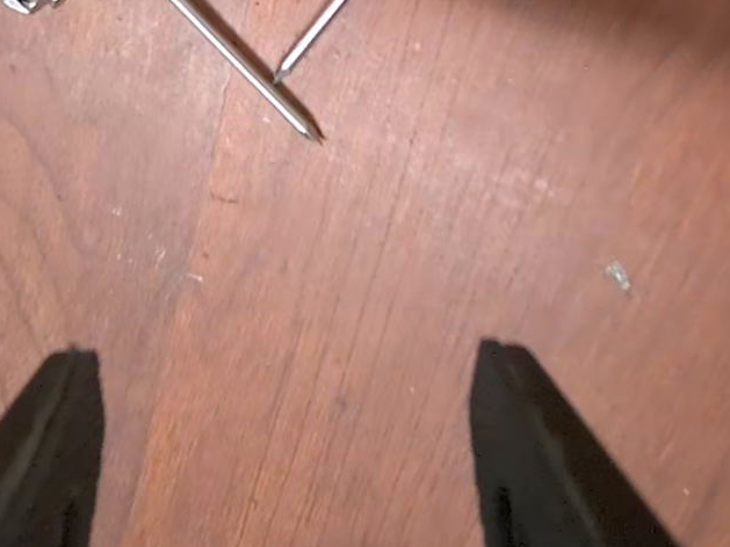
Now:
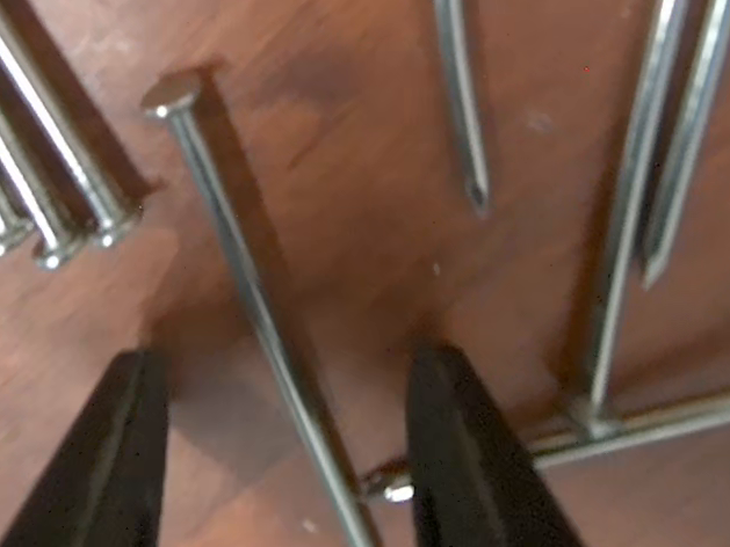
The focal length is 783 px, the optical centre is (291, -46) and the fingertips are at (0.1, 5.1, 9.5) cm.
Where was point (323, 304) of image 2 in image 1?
out of view
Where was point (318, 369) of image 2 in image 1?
[217, 12]
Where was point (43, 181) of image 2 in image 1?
out of view
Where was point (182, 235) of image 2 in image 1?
out of view
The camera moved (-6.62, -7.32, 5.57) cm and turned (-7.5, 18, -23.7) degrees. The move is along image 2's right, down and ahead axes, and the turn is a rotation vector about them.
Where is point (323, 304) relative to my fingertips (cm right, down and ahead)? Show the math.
Same point in image 1: out of view, so can't triangulate
Depth ≈ 9.2 cm
Right of the camera ≈ 0.4 cm
Down from the camera ≈ 3.8 cm
Offset = (right, down, depth) - fingertips = (0.4, 3.8, 9.2) - (0.1, 5.1, 9.5) = (0.3, -1.3, -0.3) cm
Between the fingers? maybe
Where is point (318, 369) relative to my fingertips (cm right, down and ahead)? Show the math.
Same point in image 1: (217, 12)
Lens distortion: small
Without the rotation = (217, 12) rotated by (7.5, -18, 23.7) degrees = (-38, -179)
Shift in y = -179 - 369 = -548 px
Pixels from centre = -179 - (-46) = -133 px
Depth = (focal length × move down - pixels from centre × move ahead) / shift = (783 × (-7.32) - (-133) × 5.57) / (-548) = (-5731.56 - (-740.81)) / (-548) = -4990.75 / (-548) = 9.1 cm
Right of the camera ≈ 0.3 cm
Down from the camera ≈ 4.5 cm
Offset = (right, down, depth) - fingertips = (0.3, 4.5, 9.1) - (0.1, 5.1, 9.5) = (0.2, -0.6, -0.4) cm
Between the fingers? yes
